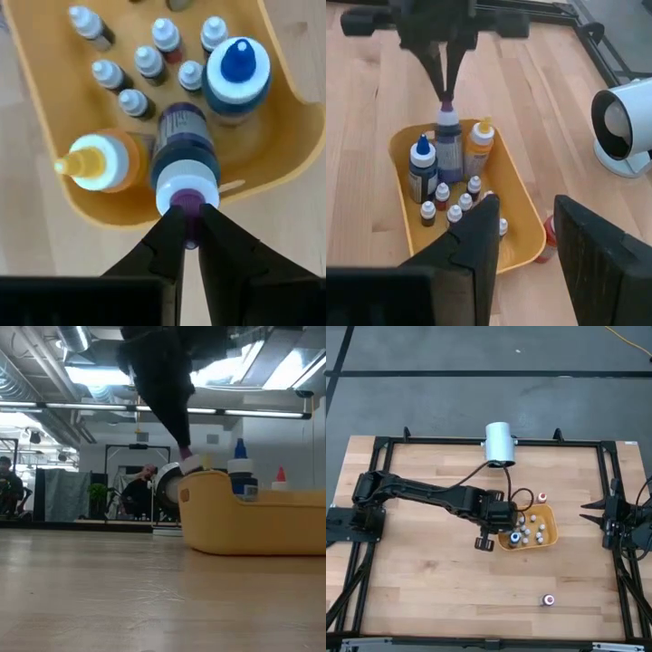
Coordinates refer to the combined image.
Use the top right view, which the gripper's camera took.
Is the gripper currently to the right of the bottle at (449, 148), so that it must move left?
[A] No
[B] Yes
B
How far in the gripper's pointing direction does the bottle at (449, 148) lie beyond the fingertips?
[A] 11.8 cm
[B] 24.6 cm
B
